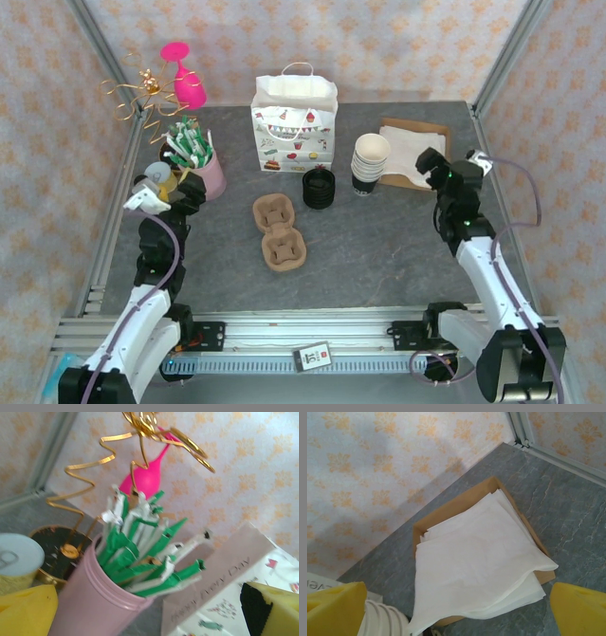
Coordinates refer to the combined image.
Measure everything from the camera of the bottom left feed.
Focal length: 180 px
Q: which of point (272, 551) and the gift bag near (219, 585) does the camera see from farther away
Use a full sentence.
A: Looking at point (272, 551) and the gift bag near (219, 585), the one further back is the gift bag near (219, 585).
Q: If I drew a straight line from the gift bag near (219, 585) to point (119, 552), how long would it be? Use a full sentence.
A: The distance from the gift bag near (219, 585) to point (119, 552) is 21.2 centimeters.
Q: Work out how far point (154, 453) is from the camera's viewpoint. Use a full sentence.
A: The camera is separated from point (154, 453) by 51.3 centimeters.
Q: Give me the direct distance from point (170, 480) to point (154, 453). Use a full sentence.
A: The distance separating point (170, 480) and point (154, 453) is roughly 9.0 centimeters.
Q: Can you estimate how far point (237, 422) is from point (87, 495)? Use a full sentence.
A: The distance separating point (87, 495) and point (237, 422) is roughly 46.3 centimeters.
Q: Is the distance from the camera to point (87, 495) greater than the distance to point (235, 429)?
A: Yes
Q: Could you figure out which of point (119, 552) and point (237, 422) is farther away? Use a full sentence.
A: Ranking point (119, 552) and point (237, 422) by depth, the farther comes out as point (237, 422).
